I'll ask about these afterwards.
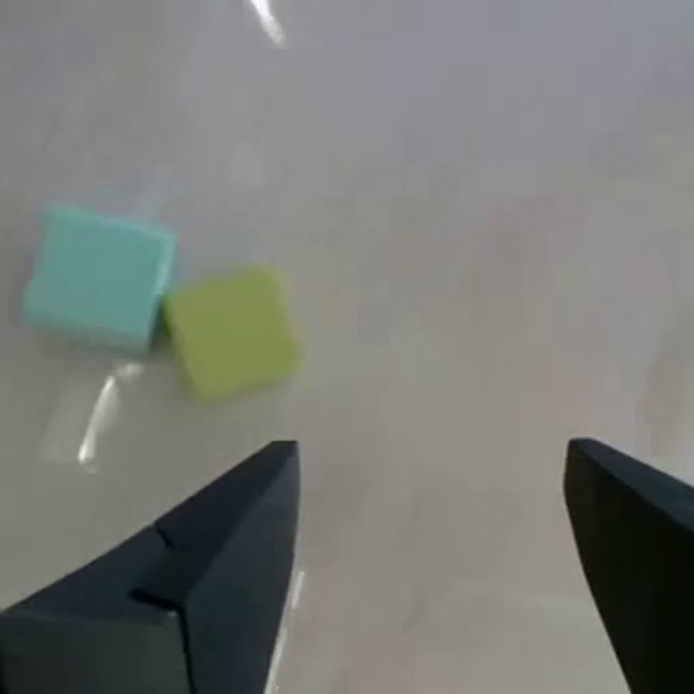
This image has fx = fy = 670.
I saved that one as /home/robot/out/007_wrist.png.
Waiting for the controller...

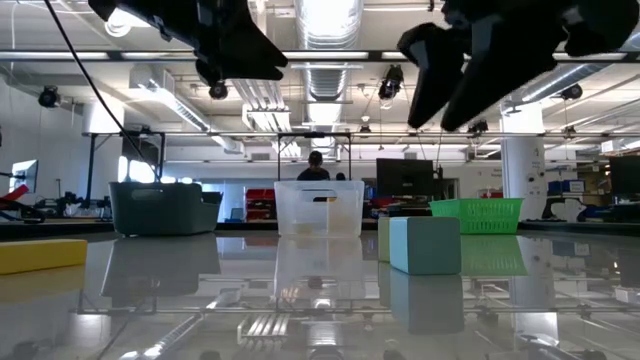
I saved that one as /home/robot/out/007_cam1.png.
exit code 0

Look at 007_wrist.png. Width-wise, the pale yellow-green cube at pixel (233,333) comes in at 3.2cm.
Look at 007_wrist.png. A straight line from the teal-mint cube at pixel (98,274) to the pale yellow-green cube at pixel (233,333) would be 3.8cm long.
